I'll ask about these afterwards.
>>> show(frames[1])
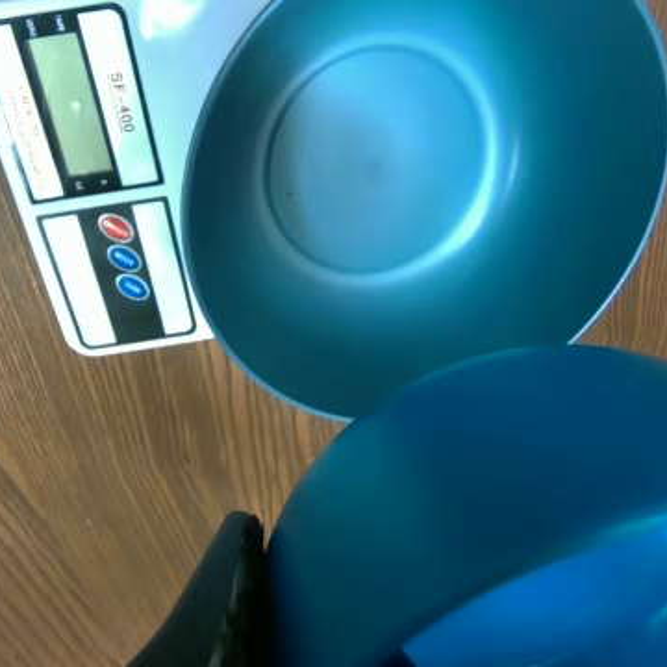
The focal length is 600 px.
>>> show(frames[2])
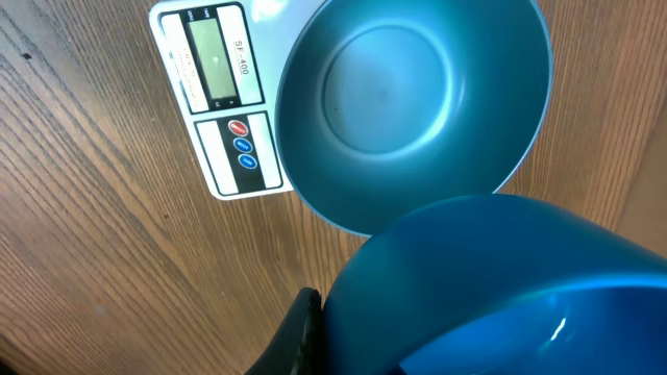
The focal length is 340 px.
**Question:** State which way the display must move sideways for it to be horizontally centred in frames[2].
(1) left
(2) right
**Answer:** (2) right

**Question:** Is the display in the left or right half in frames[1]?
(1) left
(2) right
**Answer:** (1) left

